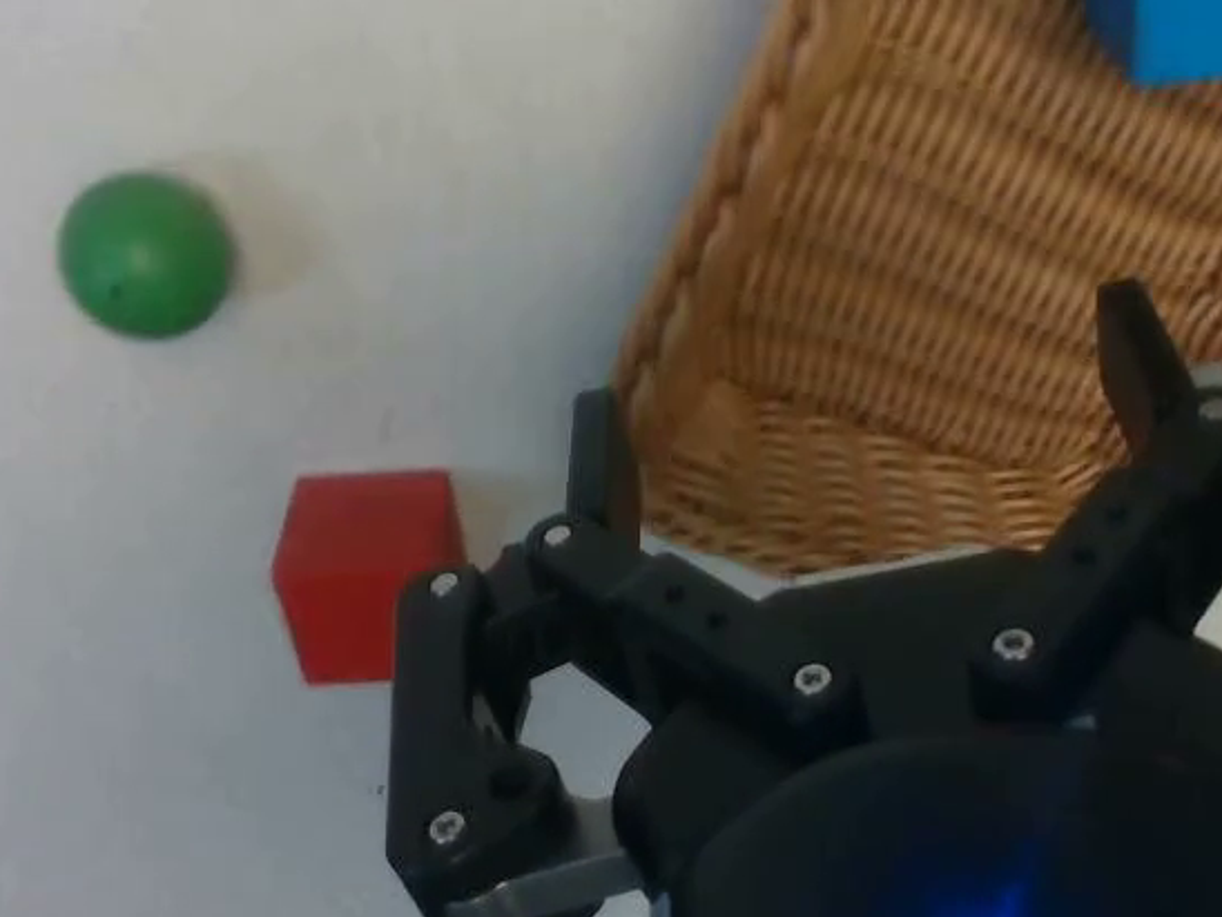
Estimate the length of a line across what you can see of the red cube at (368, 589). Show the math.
True size ≈ 6.6 cm
Edges: (363, 473), (373, 678)
Apparent size = √((373 - 363)² + (678 - 473)²) = 205 px
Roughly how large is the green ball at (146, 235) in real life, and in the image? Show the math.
True size ≈ 4.1 cm
Edges: (146, 175), (146, 335)
Apparent size = 335 - 175 = 160 px
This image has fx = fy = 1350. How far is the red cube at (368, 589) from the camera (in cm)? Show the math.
Distance = focal length × true size / apparent size = 1350 × 6.6 / 205 = 43.5 cm
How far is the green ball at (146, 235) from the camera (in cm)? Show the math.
Distance = focal length × true size / apparent size = 1350 × 4.1 / 160 = 34.6 cm
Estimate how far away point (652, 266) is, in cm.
39.8
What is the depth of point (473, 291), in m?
0.401
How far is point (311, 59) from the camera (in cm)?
35.7
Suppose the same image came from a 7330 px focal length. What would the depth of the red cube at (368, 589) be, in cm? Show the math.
Distance = focal length × true size / apparent size = 7330 × 6.6 / 205 = 236.0 cm
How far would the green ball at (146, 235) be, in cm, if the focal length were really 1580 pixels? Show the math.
Distance = focal length × true size / apparent size = 1580 × 4.1 / 160 = 40.5 cm
